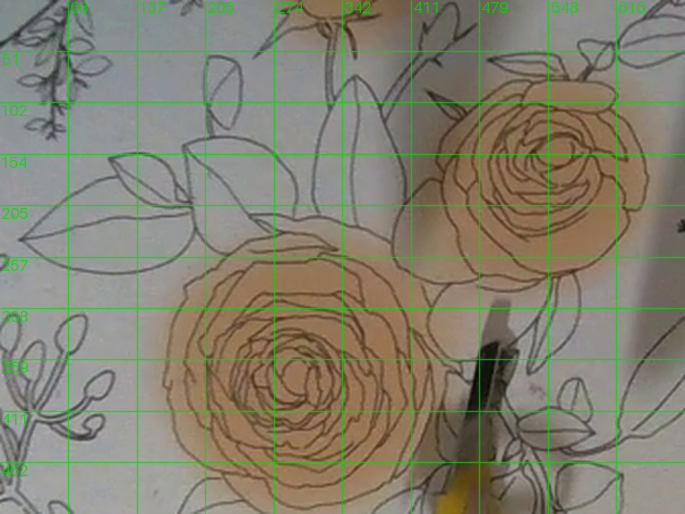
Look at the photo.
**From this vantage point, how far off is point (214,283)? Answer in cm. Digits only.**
11.2

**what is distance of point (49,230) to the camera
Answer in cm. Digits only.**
11.8

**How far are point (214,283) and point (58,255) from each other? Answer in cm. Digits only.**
2.4

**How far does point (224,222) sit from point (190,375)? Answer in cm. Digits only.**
2.2

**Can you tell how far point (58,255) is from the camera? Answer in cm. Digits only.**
11.8

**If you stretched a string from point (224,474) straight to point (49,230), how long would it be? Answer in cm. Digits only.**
4.3

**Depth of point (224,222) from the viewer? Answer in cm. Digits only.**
11.2

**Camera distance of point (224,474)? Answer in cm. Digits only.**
11.0

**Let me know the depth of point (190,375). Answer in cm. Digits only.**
11.2

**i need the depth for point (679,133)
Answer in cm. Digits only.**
9.9

